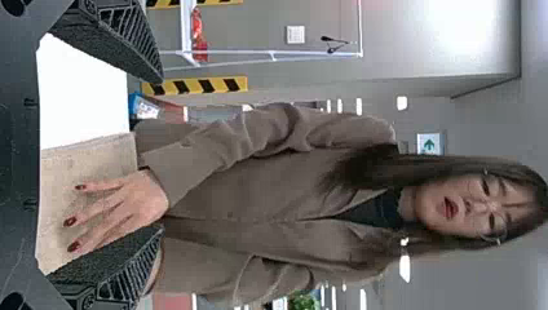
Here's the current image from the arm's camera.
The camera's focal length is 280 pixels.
depth of the spot at (450, 106) (meters) = 2.75
depth of the spot at (502, 283) (meters) = 2.14
depth reading for the spot at (428, 61) (meters) = 1.93
the spot at (480, 82) or the spot at (419, 115) in front = spot at (480, 82)
